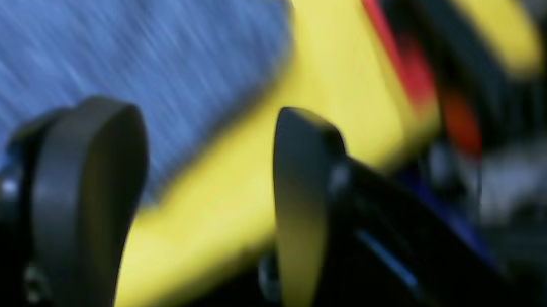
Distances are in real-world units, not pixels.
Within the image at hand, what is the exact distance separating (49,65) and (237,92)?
0.089 meters

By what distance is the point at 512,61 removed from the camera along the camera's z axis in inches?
11.38

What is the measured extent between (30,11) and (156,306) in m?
0.152

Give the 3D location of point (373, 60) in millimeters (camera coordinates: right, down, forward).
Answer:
(48, -45, 278)

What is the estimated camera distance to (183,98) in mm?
260

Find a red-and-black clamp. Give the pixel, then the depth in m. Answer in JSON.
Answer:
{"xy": [417, 58], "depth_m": 0.272}

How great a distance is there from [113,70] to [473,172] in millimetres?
178

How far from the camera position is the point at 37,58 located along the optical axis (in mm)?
254

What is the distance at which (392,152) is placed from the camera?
0.898 feet

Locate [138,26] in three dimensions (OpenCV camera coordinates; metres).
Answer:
(-0.065, -0.060, 0.262)

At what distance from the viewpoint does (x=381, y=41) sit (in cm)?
27.8

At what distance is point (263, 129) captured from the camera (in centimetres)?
26.7

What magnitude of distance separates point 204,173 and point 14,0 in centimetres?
12.2

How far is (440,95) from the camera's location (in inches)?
10.76

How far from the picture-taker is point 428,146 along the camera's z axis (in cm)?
27.8
